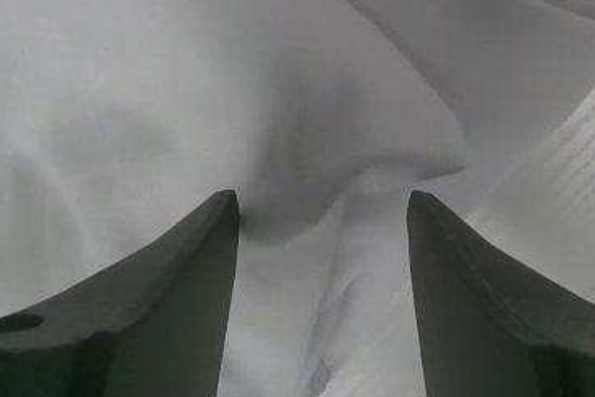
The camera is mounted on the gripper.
the white cloth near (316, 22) distance to camera - 17.3 cm
